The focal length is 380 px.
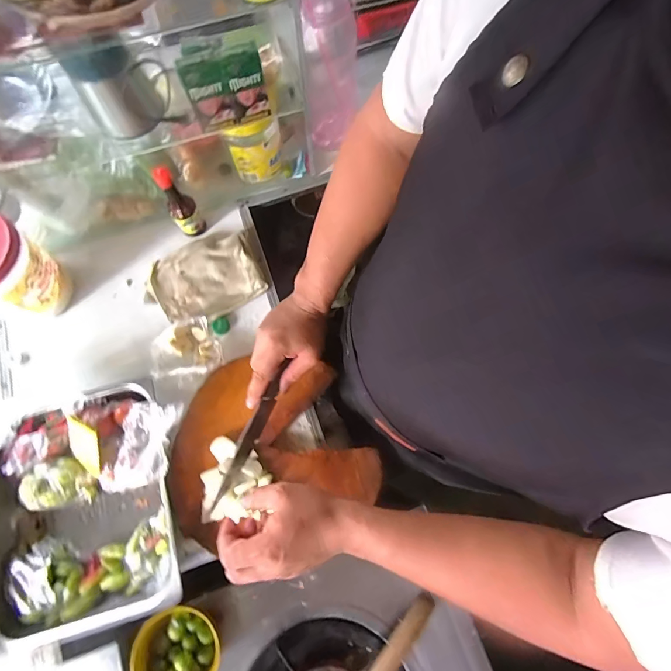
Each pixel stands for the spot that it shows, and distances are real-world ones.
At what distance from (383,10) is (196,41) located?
562mm

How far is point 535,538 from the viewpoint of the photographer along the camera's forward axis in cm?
36.3

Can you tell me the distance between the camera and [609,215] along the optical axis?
0.18 meters

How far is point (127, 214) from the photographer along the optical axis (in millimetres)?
698

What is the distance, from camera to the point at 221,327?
666 mm

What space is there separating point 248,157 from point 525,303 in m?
0.59

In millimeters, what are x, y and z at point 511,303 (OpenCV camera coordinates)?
(116, -21, 252)

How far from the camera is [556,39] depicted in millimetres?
188

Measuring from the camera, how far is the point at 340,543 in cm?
41.3

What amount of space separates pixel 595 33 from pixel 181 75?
1.662ft

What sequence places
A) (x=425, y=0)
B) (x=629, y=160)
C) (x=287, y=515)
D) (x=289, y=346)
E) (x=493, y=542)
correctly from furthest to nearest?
(x=289, y=346)
(x=287, y=515)
(x=493, y=542)
(x=425, y=0)
(x=629, y=160)

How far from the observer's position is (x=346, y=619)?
1.891ft

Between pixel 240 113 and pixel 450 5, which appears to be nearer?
pixel 450 5

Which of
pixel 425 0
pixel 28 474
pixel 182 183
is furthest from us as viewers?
pixel 182 183

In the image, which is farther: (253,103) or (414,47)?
(253,103)

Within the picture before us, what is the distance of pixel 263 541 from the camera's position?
0.40 metres

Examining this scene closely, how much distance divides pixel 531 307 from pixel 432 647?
62.8 cm

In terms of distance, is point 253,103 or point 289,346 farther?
point 253,103

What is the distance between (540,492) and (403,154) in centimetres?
34.4

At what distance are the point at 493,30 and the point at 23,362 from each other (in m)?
0.78

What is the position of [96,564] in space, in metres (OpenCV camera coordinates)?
(-0.346, 0.332, 0.555)

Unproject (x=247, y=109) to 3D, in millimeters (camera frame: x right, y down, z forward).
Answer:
(-134, -344, 581)

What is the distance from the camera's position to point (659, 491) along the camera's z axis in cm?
19.2
